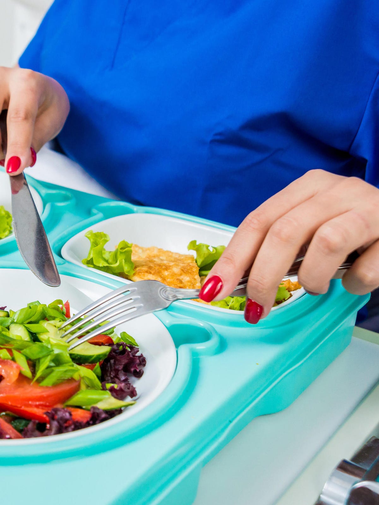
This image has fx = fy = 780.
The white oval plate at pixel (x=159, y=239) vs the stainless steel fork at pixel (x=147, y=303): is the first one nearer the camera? no
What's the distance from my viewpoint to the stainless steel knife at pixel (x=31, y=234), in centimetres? 52.6 centimetres
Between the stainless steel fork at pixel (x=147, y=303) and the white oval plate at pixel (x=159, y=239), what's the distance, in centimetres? 18.1 centimetres
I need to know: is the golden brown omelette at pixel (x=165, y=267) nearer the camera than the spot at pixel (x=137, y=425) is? no
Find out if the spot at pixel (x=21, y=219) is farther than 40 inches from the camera no
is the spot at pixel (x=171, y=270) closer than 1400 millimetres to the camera yes
